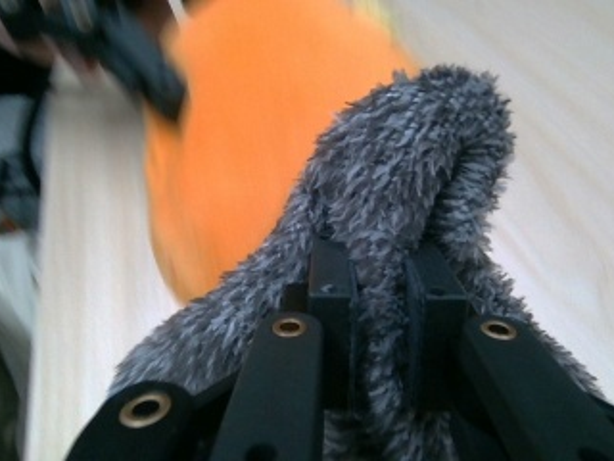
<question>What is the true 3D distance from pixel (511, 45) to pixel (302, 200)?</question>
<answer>11.5 inches</answer>
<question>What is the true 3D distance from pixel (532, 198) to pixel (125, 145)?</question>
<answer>9.6 inches</answer>
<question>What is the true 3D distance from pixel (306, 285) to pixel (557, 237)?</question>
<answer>6.6 inches</answer>
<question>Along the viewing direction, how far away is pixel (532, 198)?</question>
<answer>8.4 inches</answer>
